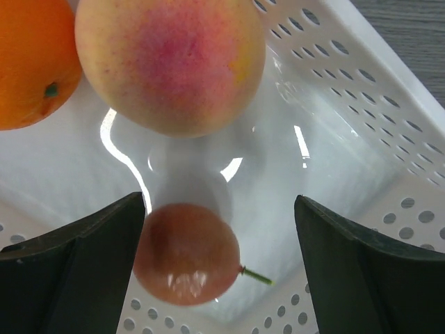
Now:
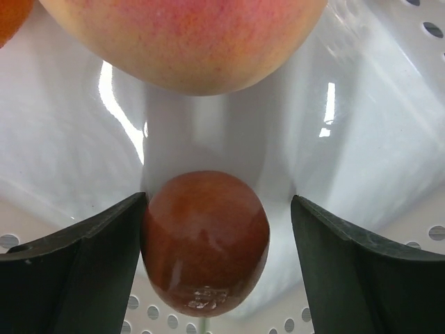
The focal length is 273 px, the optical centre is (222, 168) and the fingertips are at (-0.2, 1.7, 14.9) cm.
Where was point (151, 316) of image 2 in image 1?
[151, 317]
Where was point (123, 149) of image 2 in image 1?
[123, 177]
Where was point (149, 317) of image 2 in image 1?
[150, 317]
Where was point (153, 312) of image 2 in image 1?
[152, 313]
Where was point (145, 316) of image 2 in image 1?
[146, 315]
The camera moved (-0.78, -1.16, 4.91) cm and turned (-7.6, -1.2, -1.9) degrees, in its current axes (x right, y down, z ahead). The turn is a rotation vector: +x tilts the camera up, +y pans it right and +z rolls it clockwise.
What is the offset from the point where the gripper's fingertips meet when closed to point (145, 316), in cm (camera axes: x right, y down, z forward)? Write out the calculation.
In image 1: (146, 315)
Lens distortion: small
Without the rotation = (146, 315) rotated by (7.6, 1.2, 1.9) degrees = (152, 268)
Disparity in y = 268 − 316 = -48 px
Pixels from centre = 268 − 168 = 100 px
Depth = (focal length × move down − pixels from centre × move ahead) / disparity = (273 × (-1.16) − 100 × 4.91) / (-48) = (-316.68 − 491) / (-48) = -807.68 / (-48) = 16.8 cm
Right of the camera = (x − centre x) × depth / focal length = (145 − 222) × 16.8 / 273 = -4.7 cm
Down from the camera = (y − centre y) × depth / focal length = (316 − 168) × 16.8 / 273 = 9.1 cm
From the fingertips = (right, down, depth) − fingertips = (-4.7, 9.1, 16.8) − (-0.2, 1.7, 14.9) = (-4.5, 7.4, 1.9) cm
Between the fingers? no
